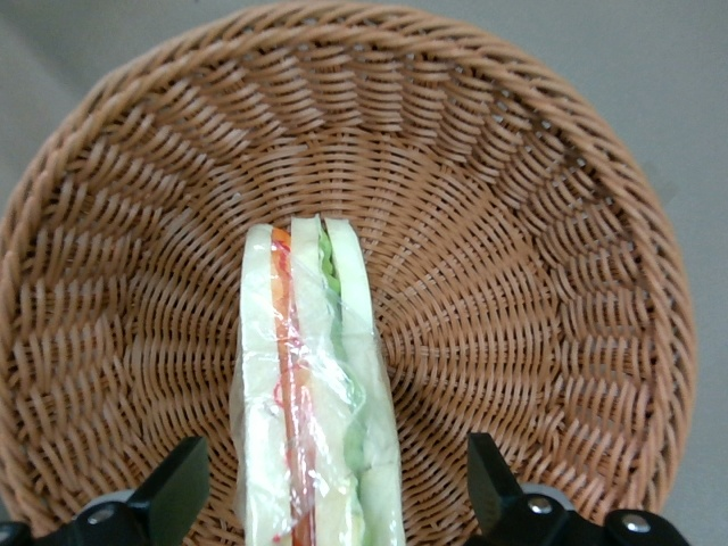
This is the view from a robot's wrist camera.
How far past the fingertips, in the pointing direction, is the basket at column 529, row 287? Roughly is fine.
58 mm.

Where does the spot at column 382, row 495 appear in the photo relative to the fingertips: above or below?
Below.

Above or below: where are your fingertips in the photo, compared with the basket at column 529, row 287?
Below.

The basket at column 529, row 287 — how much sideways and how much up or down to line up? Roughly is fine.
91 mm to the right / 39 mm up.

